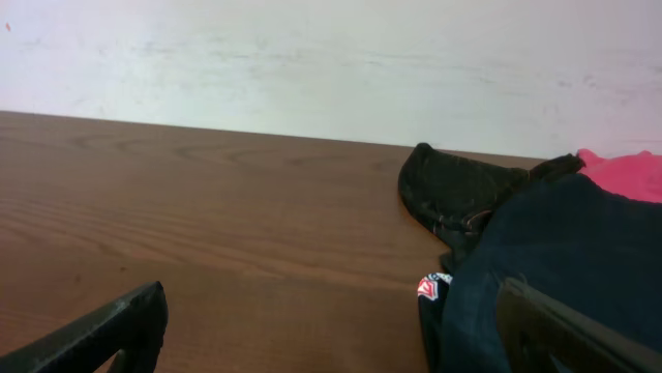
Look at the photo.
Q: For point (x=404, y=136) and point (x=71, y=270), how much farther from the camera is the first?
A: ~26.8 centimetres
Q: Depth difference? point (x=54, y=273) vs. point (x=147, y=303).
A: ~23.6 centimetres
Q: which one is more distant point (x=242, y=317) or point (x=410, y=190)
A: point (x=410, y=190)
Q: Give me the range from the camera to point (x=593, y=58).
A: ~49.0 centimetres
